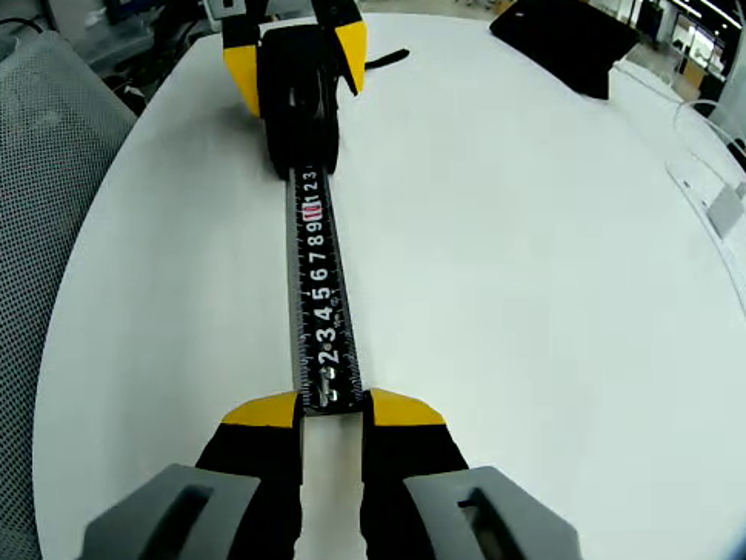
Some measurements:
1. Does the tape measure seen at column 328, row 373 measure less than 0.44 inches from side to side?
No
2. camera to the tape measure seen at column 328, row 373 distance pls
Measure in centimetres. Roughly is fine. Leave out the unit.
12
